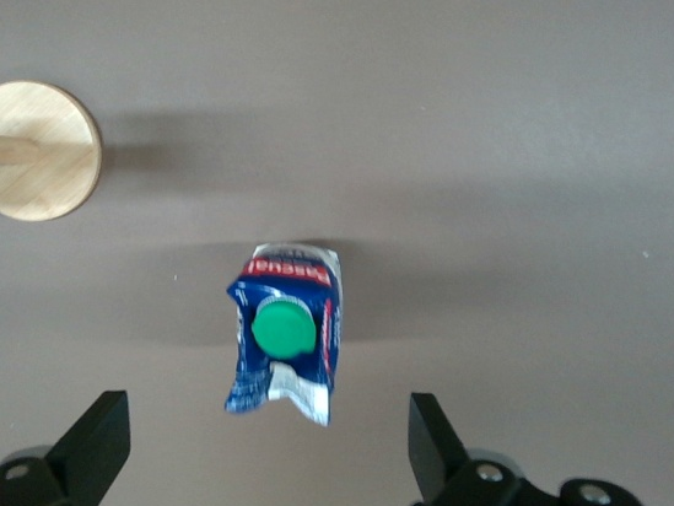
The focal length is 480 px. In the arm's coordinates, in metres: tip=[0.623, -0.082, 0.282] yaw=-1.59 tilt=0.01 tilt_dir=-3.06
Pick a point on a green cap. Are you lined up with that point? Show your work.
Green cap: at (285, 328)
Spot straight below the gripper: (279, 337)
Gap right in the image: about 0.004 m
Gap up in the image: about 0.005 m
Image right, in the arm's axes = (cos(yaw), sin(yaw)) = (cos(-1.59), sin(-1.59)) = (-0.019, -1.000)
Image up, in the arm's axes = (-sin(yaw), cos(yaw)) = (1.000, -0.019)
Move = gap right * image right + gap up * image up = 0.004 * (-0.019, -1.000) + 0.005 * (1.000, -0.019) = (0.005, -0.004) m
Target = tip + move = (0.623, -0.082) + (0.005, -0.004) = (0.628, -0.086) m
Distance to move = sqrt(0.005^2 + (-0.004)^2) = 0.006 m
Lined up (within 0.02 m)? 0.006 < 0.02, so yes
